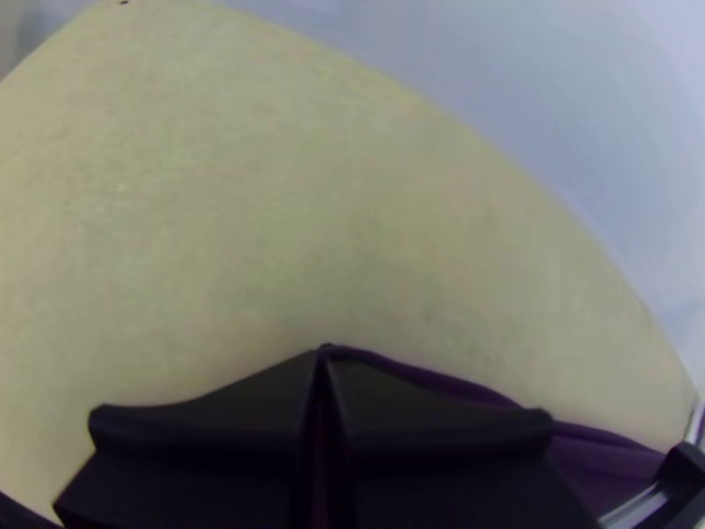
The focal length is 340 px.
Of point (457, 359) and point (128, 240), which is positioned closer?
point (128, 240)

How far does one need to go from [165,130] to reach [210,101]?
0.027 meters

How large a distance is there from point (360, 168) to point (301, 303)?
7.1cm

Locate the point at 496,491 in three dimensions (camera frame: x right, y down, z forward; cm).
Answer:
(2.1, 3.0, 3.5)

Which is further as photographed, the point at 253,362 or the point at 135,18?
the point at 135,18

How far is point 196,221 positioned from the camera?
0.119 meters

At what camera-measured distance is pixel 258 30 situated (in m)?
0.165

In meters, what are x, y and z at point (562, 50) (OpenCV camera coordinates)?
(0.197, -0.193, 0.217)

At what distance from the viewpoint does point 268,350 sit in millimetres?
115

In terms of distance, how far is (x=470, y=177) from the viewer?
18.5 cm

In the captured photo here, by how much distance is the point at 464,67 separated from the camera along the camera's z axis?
0.276 metres

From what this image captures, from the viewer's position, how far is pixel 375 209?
151 mm

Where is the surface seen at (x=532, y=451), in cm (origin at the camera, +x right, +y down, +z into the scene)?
(2.9, 2.8, 4.1)

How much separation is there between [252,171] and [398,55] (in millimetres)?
246

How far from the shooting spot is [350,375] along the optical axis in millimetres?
74

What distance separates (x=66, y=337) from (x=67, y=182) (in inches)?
2.57

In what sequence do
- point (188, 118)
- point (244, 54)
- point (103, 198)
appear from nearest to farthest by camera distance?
point (103, 198), point (188, 118), point (244, 54)

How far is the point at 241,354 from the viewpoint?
0.111 metres

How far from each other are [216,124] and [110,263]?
77 millimetres

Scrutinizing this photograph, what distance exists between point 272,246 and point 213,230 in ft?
0.078

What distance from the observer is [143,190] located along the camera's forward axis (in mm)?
114

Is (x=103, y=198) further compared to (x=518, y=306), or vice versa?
(x=518, y=306)

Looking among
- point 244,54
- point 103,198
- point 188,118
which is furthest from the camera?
point 244,54
